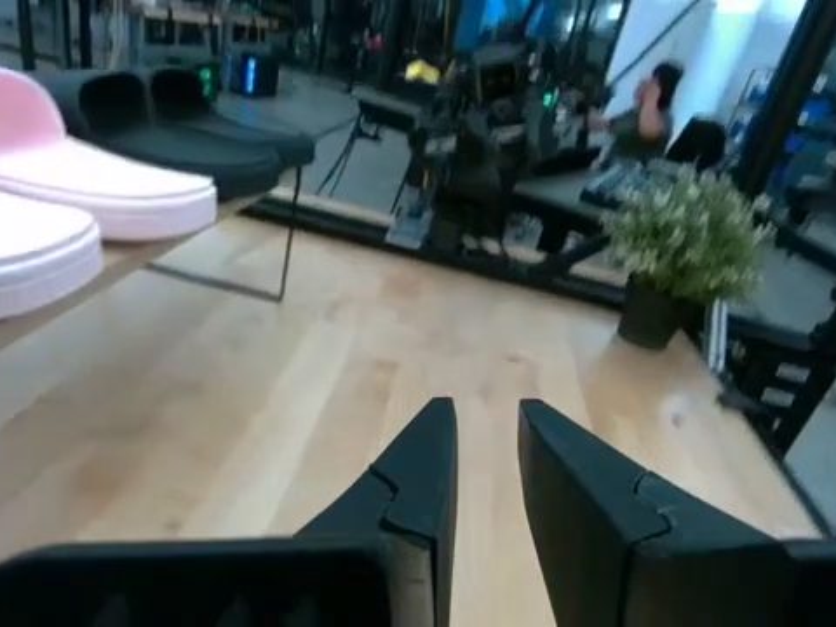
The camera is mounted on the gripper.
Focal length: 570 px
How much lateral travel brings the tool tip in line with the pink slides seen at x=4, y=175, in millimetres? 230 mm left
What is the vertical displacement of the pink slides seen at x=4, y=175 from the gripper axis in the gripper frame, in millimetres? 28 mm up
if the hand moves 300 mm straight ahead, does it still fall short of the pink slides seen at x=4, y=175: no
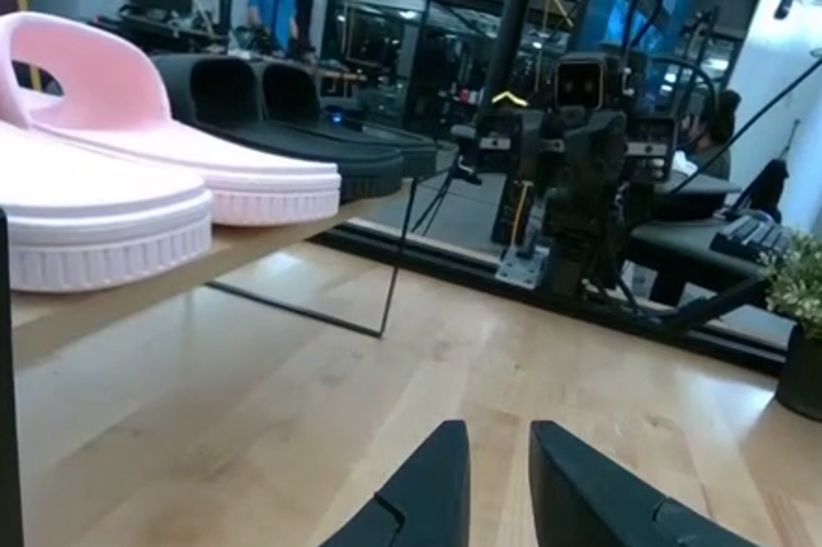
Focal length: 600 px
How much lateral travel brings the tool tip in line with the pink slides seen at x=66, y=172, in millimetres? 132 mm left
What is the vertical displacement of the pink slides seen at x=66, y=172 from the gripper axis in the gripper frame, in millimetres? 39 mm up
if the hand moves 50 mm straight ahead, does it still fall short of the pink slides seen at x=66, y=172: yes
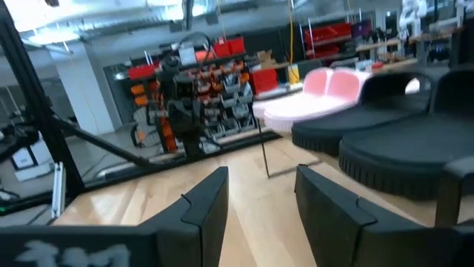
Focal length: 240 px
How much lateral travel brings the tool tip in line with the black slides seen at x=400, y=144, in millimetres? 106 mm right
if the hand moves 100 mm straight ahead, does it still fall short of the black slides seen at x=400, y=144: no
